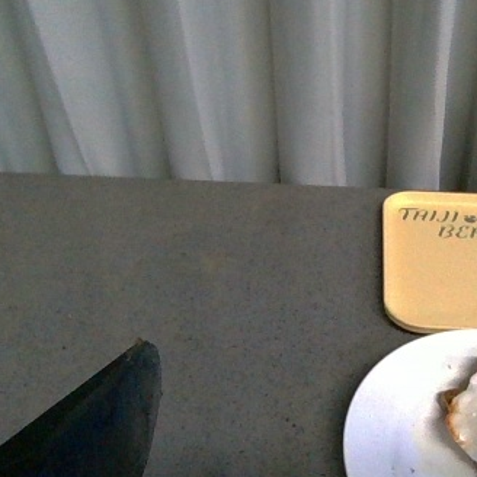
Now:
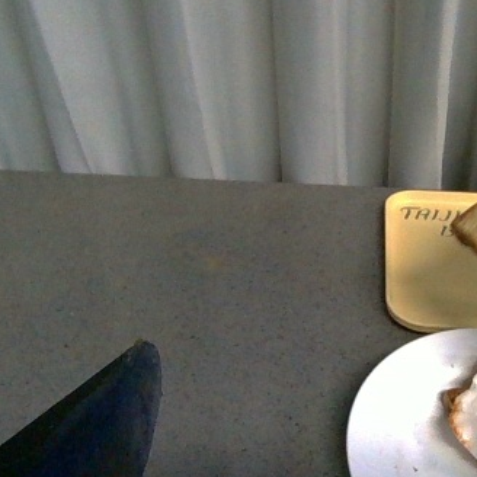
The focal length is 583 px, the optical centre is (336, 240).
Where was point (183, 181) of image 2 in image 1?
[182, 182]
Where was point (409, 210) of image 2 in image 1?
[407, 210]
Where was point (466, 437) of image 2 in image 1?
[462, 438]
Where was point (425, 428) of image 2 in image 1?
[422, 429]
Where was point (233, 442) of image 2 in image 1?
[230, 444]
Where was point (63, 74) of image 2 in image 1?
[61, 77]
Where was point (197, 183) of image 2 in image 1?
[195, 185]
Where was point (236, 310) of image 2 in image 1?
[234, 311]
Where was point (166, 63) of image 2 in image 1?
[164, 65]
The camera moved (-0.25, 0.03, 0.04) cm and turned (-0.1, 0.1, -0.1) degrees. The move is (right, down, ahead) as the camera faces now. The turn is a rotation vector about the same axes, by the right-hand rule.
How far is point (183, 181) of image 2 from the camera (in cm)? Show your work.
In image 1: (182, 182)
Lens distortion: small
Without the rotation = (182, 182) rotated by (0.1, -0.1, 0.1) degrees = (181, 181)
Shift in x = 181 - 183 = -2 px, too small to triangulate
Estimated depth: about 72.0 cm
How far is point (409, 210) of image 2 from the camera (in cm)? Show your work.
In image 1: (407, 210)
Lens distortion: small
Without the rotation = (407, 210) rotated by (0.1, -0.1, 0.1) degrees = (406, 209)
Shift in x = 406 - 409 = -3 px, too small to triangulate
Estimated depth: about 63.8 cm
